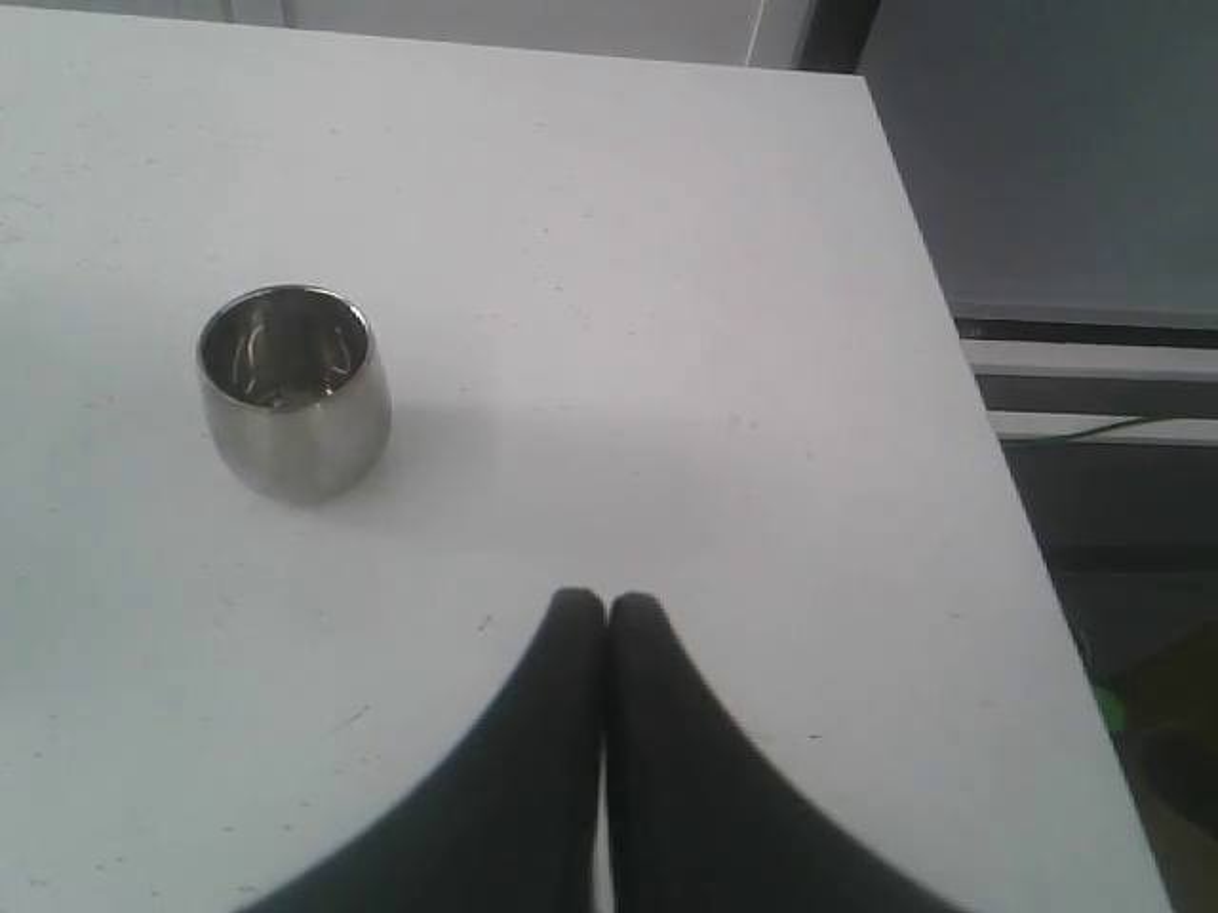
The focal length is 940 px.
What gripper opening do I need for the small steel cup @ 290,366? Around 7.0 centimetres, I'd say.
